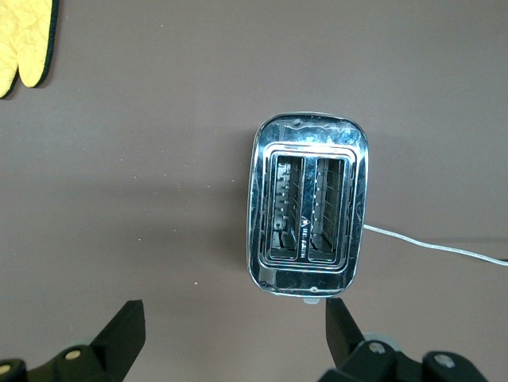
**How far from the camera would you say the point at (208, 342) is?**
62.6 centimetres

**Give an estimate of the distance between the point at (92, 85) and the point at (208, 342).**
55.4 centimetres

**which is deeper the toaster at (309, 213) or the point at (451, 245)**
the point at (451, 245)

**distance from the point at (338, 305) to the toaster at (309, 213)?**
27.9 centimetres

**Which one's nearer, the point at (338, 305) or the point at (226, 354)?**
the point at (338, 305)

